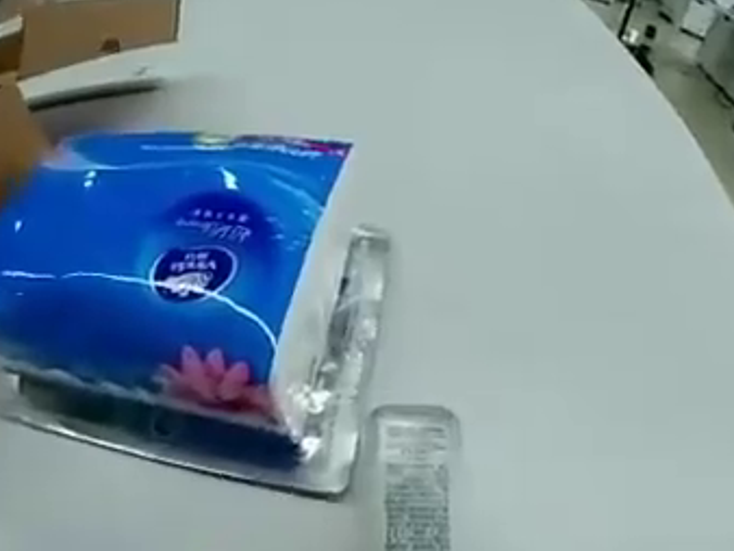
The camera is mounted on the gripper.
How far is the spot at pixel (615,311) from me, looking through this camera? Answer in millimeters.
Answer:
192 millimeters.
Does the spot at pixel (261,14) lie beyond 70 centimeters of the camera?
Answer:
No.
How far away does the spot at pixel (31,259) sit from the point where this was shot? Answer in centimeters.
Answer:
11.6 centimeters.
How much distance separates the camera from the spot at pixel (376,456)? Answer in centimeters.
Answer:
11.5 centimeters.
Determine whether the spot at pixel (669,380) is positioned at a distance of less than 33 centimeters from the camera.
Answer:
Yes.
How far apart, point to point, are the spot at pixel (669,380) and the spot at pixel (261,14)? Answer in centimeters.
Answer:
49.5 centimeters.
